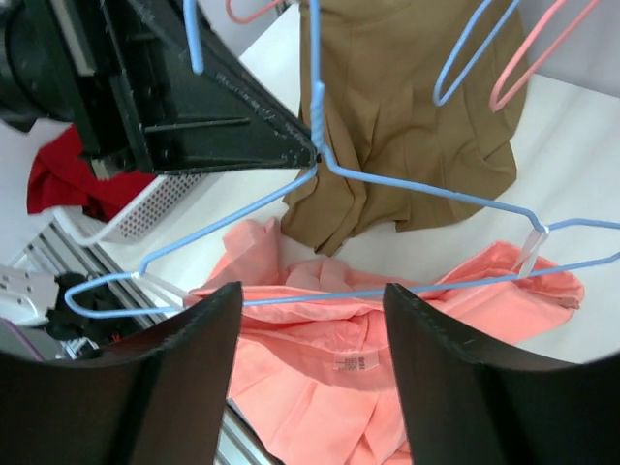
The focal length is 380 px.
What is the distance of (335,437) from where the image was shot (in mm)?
490

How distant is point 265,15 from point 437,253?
0.722 metres

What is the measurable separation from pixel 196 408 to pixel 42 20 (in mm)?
161

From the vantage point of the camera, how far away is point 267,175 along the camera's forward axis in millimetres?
695

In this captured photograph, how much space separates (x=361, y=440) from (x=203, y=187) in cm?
50.9

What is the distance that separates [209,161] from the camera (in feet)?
0.640

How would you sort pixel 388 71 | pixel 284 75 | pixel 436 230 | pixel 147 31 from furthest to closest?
pixel 284 75 → pixel 436 230 → pixel 388 71 → pixel 147 31

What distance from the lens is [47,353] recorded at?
0.661m

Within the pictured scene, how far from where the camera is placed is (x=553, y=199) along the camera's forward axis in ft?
1.787

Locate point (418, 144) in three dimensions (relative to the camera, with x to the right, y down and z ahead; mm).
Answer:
(160, -140, 583)

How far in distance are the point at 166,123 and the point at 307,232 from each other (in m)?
0.435

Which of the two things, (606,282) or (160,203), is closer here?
(606,282)

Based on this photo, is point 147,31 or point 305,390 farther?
point 305,390

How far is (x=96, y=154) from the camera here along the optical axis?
17.8 centimetres

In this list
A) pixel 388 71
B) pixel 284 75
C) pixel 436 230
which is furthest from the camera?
pixel 284 75

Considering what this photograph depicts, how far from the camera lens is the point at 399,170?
604mm

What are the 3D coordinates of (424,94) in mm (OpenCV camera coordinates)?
(145, -185, 496)

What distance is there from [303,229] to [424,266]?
198mm

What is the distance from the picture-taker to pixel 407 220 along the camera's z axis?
57.5cm

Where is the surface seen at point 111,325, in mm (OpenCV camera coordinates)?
(-328, 147, 609)

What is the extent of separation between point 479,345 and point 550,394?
1.57 inches

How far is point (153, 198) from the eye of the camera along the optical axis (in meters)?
0.645

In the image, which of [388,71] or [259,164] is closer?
[259,164]
